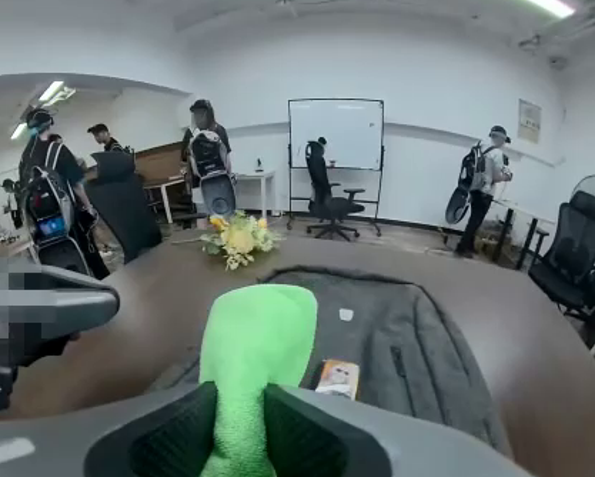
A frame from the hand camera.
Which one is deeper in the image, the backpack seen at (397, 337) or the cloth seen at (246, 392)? the backpack
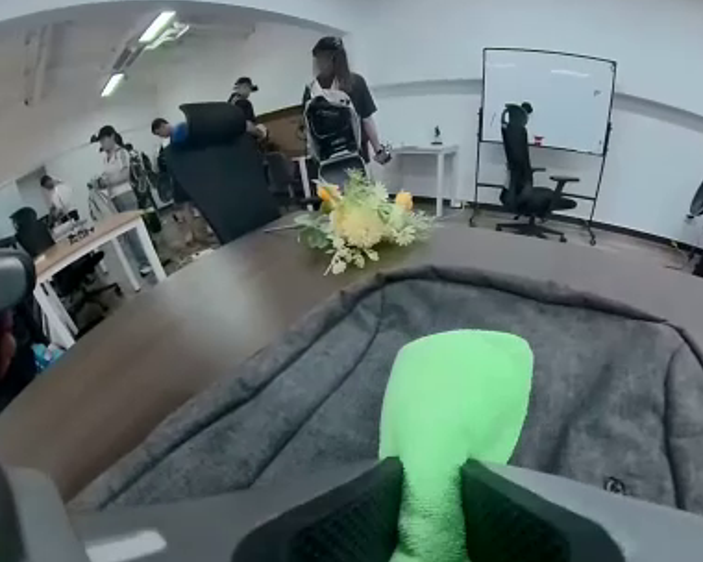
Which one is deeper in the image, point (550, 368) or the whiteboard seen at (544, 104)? the whiteboard seen at (544, 104)
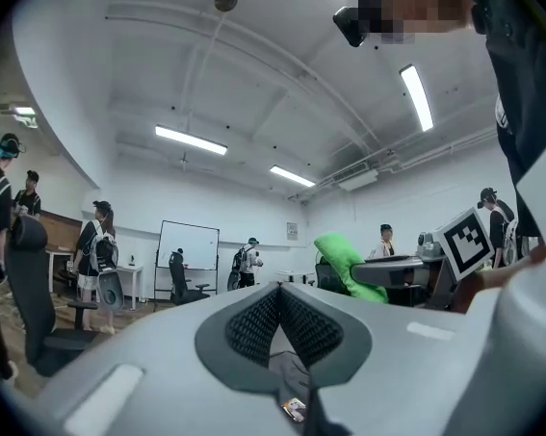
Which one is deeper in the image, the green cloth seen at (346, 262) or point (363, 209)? point (363, 209)
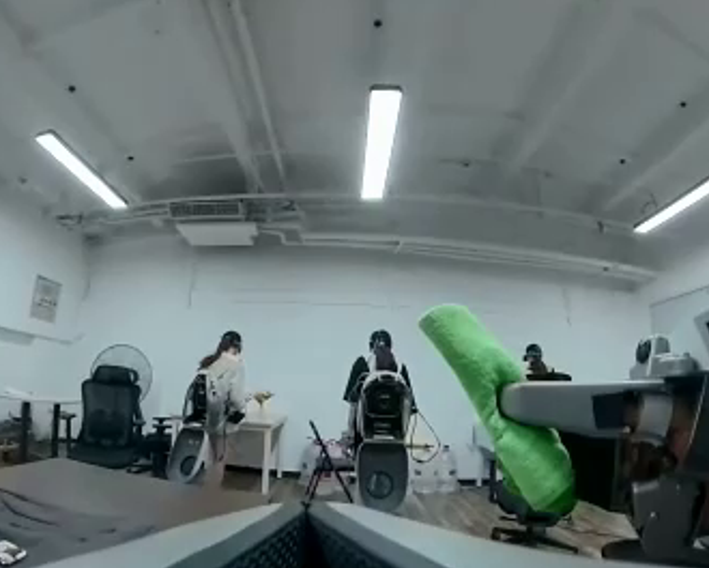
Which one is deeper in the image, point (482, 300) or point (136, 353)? point (482, 300)
